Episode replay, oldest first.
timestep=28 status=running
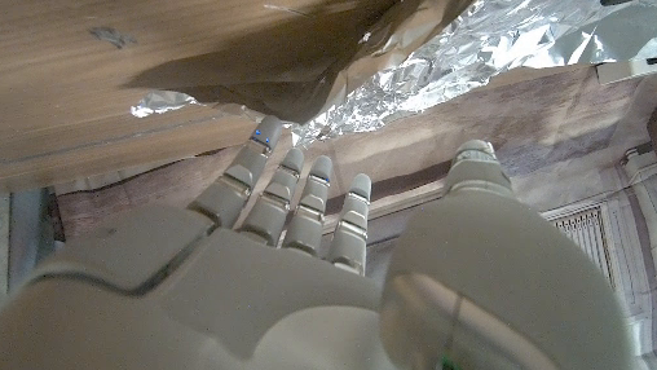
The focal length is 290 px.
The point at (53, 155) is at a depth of 36.2 centimeters.
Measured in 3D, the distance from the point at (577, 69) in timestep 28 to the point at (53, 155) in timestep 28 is 102.8 centimeters.
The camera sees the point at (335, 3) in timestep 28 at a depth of 18.0 centimeters.
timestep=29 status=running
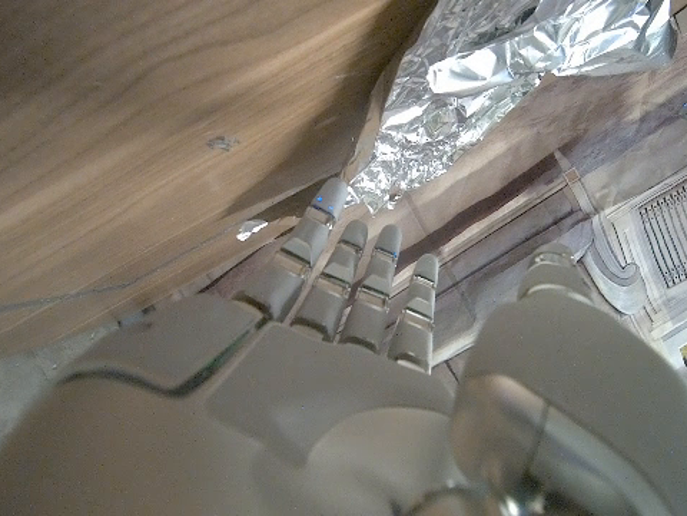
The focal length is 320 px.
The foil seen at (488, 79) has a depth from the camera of 22.3 centimeters.
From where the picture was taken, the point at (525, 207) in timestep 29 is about 63.0 centimeters away.
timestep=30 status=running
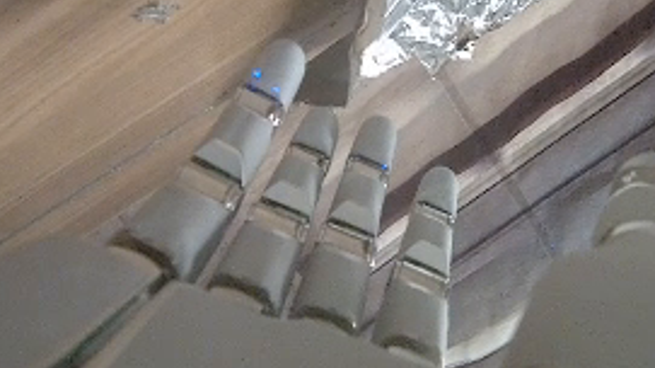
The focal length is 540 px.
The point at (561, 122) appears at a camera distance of 66.2 centimeters.
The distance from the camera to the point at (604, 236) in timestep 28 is 65.7 centimeters.
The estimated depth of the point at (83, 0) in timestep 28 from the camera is 12.7 centimeters.
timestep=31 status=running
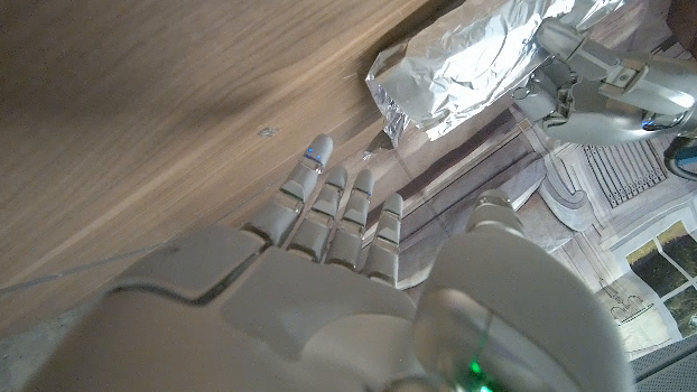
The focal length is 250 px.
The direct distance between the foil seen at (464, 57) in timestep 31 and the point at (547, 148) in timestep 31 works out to 61.1 centimeters.
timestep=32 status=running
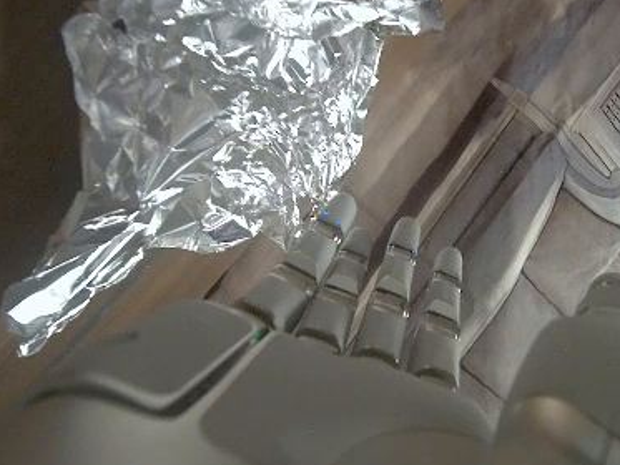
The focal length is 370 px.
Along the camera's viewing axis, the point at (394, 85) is 65.8 centimeters out.
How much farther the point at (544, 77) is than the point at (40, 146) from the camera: 37.6 centimeters.
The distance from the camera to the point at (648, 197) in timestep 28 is 67.1 centimeters.
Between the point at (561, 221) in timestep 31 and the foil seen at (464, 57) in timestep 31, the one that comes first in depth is the foil seen at (464, 57) in timestep 31.
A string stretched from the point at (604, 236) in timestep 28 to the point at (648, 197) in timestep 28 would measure 13.5 centimeters.
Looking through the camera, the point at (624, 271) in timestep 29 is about 61.5 centimeters away.
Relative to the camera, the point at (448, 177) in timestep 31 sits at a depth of 67.8 centimeters.
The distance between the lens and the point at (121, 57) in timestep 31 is 10.4 centimeters.
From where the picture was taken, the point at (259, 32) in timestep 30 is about 35.8 centimeters away.
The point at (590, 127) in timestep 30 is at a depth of 65.4 centimeters.
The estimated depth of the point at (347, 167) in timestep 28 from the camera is 64.5 centimeters.
